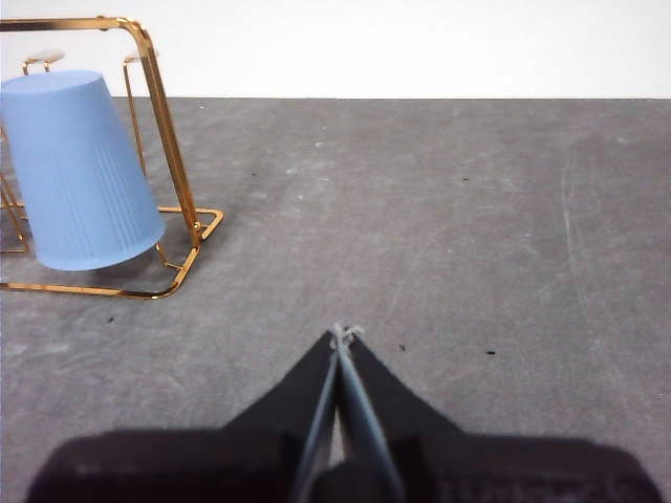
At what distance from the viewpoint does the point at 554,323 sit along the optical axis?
0.305 metres

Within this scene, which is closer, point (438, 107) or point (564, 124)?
point (564, 124)

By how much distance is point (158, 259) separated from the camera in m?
0.380

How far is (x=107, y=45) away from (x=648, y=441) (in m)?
0.830

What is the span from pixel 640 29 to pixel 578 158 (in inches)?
11.09

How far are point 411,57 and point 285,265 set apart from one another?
1.528 ft

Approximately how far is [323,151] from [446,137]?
0.500ft

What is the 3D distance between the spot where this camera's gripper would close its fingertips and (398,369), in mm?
153

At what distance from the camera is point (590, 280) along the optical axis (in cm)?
34.0

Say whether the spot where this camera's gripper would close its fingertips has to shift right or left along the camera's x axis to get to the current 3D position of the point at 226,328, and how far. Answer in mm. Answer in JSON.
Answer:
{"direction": "left", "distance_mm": 76}

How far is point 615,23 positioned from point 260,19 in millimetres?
493

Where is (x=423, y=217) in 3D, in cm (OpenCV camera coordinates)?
(7.1, -2.9, 42.1)

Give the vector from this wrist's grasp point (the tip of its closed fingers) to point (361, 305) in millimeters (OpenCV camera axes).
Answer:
(12, 12, 191)

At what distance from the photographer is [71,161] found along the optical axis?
272 millimetres

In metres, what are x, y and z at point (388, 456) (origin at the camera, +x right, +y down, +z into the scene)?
(0.007, 0.032, 0.072)

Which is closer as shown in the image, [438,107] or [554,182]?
[554,182]

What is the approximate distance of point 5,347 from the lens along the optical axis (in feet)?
0.989

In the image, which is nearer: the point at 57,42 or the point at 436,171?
the point at 436,171

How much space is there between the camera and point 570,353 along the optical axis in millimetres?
283

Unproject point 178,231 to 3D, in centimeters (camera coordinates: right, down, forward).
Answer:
(-14.5, -1.7, 41.5)

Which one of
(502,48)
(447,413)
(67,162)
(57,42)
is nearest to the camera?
(447,413)

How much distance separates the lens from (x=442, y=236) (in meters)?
0.395

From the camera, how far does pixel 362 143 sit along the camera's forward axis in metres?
0.575

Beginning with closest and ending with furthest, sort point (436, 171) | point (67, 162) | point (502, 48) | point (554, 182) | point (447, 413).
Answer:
1. point (447, 413)
2. point (67, 162)
3. point (554, 182)
4. point (436, 171)
5. point (502, 48)

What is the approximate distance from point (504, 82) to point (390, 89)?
0.168 metres

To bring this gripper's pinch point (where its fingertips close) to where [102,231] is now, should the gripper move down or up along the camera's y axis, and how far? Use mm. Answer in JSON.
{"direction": "up", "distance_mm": 38}

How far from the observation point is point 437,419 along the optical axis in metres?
0.085
